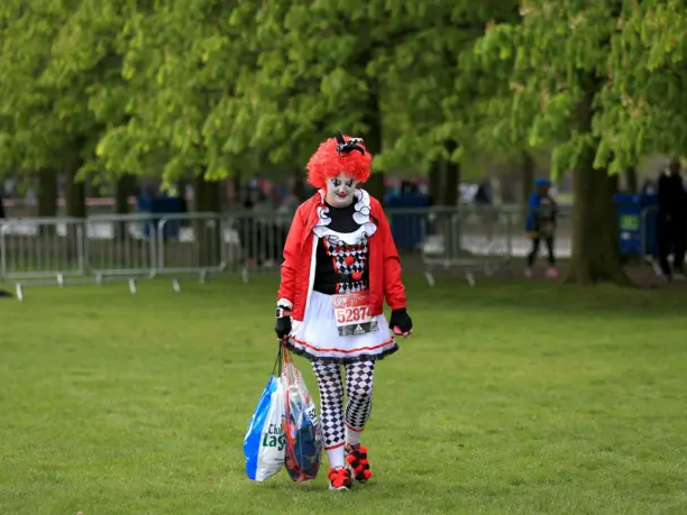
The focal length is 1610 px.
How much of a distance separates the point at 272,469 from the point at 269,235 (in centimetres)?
1537

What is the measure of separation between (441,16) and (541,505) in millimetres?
13682

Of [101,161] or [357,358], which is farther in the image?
[101,161]

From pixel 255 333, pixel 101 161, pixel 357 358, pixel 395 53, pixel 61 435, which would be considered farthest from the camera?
pixel 101 161

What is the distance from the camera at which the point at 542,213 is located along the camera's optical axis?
25.8 meters

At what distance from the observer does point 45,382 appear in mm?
12927

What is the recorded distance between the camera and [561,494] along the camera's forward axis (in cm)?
807

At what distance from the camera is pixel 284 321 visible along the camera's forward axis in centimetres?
824

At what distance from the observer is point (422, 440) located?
9.83m

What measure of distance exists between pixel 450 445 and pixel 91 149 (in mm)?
20679

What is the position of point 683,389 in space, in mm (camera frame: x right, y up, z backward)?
(2566, -1001, -12135)

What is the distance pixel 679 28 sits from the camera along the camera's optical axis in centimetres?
1612

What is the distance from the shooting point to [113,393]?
12199 mm

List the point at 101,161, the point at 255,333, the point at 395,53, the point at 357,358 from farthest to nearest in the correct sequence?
1. the point at 101,161
2. the point at 395,53
3. the point at 255,333
4. the point at 357,358

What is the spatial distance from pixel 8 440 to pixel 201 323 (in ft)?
26.9

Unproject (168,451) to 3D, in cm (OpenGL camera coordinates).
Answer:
(-103, -115, -949)

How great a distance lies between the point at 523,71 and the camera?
19089mm

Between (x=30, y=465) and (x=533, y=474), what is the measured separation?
2819 mm

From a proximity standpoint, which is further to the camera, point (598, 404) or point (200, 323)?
point (200, 323)

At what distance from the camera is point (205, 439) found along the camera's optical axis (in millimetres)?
9978

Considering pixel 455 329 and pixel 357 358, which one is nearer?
pixel 357 358

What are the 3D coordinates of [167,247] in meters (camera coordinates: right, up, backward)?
(-2.60, 0.15, -23.74)

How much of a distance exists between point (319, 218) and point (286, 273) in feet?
1.08
